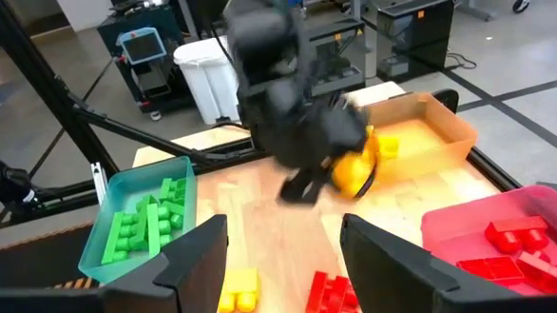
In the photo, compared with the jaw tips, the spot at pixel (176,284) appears lower.
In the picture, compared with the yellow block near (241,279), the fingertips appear higher.
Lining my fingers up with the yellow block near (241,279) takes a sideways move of 3.7 cm left.
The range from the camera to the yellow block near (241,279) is 46.7 cm.
